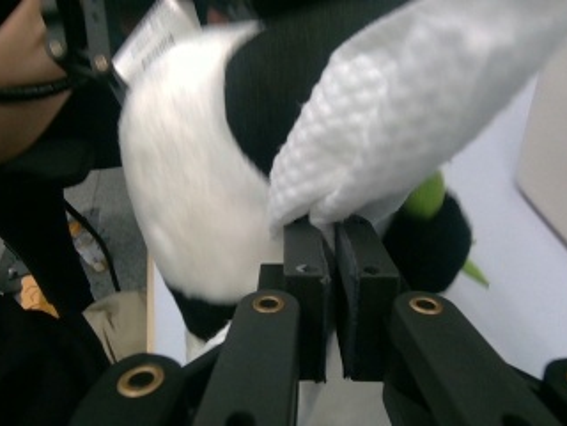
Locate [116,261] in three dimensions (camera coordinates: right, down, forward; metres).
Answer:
(-0.576, 0.168, 1.324)

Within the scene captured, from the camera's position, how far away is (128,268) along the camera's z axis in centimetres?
129.1

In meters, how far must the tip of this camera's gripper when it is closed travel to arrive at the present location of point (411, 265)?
0.041

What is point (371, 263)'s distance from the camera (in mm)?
78

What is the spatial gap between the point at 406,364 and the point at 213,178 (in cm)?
8.9

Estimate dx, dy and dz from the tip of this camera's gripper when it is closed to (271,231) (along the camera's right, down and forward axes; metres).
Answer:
(-0.013, 0.000, 0.016)

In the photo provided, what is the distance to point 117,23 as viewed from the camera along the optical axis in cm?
18.6

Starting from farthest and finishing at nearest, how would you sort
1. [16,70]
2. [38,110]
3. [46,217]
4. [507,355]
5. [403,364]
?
[46,217] > [38,110] > [16,70] > [507,355] > [403,364]

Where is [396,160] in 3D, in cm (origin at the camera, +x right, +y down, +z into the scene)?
(2.4, -1.1, 8.3)

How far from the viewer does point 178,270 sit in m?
0.150

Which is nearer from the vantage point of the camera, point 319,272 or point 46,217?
point 319,272

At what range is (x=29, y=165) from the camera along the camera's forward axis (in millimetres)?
437

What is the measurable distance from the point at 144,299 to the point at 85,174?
16.3 centimetres

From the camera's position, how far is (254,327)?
0.063 metres

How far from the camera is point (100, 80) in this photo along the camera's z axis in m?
0.178

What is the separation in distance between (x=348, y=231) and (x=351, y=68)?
3.7 cm

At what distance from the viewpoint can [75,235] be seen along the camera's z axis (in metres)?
1.185

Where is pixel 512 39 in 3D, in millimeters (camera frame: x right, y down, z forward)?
(51, -38, 84)

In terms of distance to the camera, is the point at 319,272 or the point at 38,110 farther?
the point at 38,110

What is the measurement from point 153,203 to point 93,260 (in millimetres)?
1259

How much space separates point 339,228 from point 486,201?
11.67 inches

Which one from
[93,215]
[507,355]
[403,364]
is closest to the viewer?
[403,364]

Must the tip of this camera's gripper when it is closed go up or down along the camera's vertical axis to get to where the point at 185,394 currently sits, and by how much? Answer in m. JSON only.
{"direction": "down", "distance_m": 0.020}

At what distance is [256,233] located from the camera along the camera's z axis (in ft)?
0.442

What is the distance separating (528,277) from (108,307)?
0.420 m

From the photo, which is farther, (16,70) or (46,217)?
(46,217)

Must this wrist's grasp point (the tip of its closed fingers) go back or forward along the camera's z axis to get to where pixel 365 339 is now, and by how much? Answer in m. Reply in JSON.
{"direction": "back", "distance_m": 0.035}
